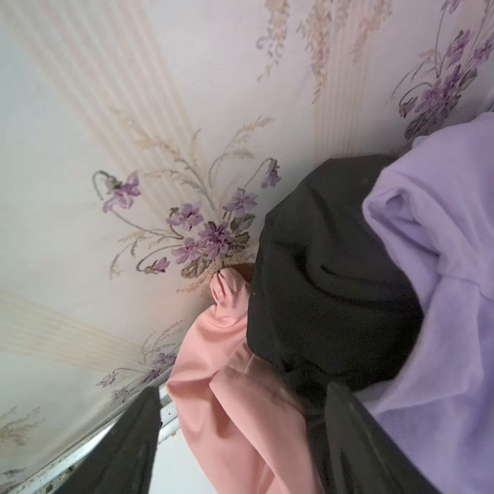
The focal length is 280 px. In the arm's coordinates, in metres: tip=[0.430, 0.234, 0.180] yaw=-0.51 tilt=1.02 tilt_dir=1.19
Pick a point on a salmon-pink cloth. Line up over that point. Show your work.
Salmon-pink cloth: at (240, 417)
Going straight down, the gripper lands at: (271, 411)
Error right in the image ~ -0.020 m
Error up in the image ~ -0.002 m
Image right, in the arm's axes = (cos(yaw), sin(yaw)) = (cos(-0.51), sin(-0.51)) = (0.873, -0.488)
Image up, in the arm's axes = (-sin(yaw), cos(yaw)) = (0.488, 0.873)
Move = error right * image right + error up * image up = -0.020 * (0.873, -0.488) + (-0.002) * (0.488, 0.873) = (-0.018, 0.008) m
Target = tip + move = (0.430, 0.234) + (-0.018, 0.008) = (0.412, 0.242) m
Length of the move = sqrt((-0.018)**2 + 0.008**2) = 0.01970 m
Lined up before moving (within 0.02 m)? 0.01970 < 0.02, so yes
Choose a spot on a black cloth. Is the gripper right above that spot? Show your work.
Black cloth: at (334, 307)
Going straight down, the gripper lands at: (271, 411)
Error right in the image ~ 0.040 m
Error up in the image ~ 0.044 m
Image right, in the arm's axes = (cos(yaw), sin(yaw)) = (cos(-0.51), sin(-0.51)) = (0.873, -0.488)
Image up, in the arm's axes = (-sin(yaw), cos(yaw)) = (0.488, 0.873)
Move = error right * image right + error up * image up = 0.040 * (0.873, -0.488) + 0.044 * (0.488, 0.873) = (0.056, 0.019) m
Target = tip + move = (0.430, 0.234) + (0.056, 0.019) = (0.486, 0.253) m
Length of the move = sqrt(0.056**2 + 0.019**2) = 0.059 m
Lined up (within 0.02 m)? 0.059 >= 0.02, so no
